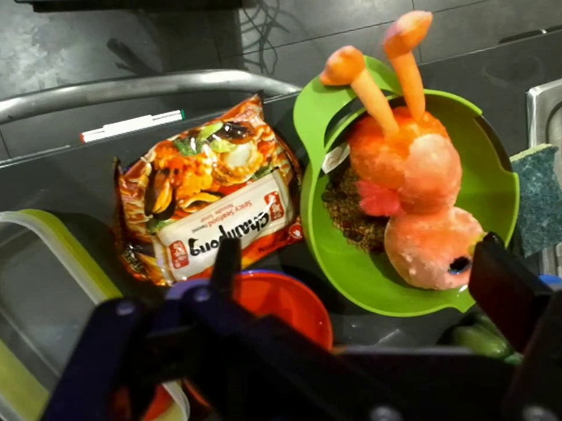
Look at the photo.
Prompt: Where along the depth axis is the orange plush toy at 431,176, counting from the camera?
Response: Looks like 32.1 cm.

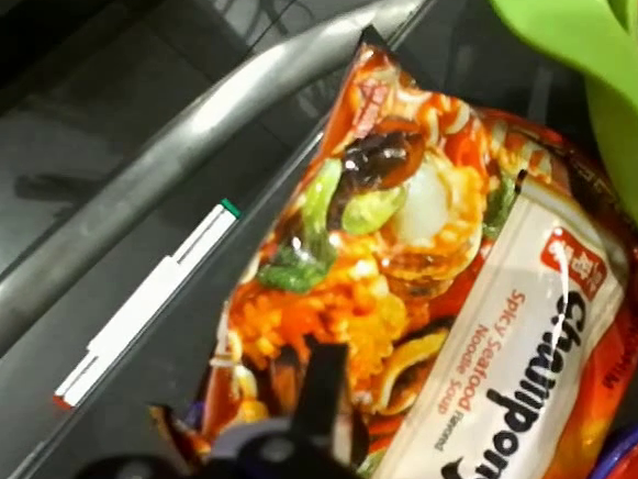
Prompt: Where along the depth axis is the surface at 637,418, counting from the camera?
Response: Looks like 28.4 cm.

